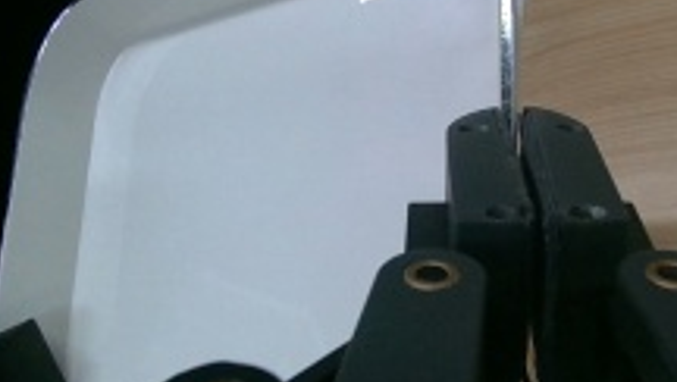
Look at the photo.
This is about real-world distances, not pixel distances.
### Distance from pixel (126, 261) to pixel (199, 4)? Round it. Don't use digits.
Seven centimetres.

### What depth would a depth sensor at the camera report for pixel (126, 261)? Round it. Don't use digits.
Nineteen centimetres.

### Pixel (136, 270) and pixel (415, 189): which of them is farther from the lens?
Pixel (136, 270).

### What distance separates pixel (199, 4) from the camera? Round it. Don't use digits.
Nineteen centimetres.

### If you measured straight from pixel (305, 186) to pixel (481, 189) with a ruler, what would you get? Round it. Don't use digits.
Eight centimetres.

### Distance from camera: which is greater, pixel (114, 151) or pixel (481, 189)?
Pixel (114, 151).

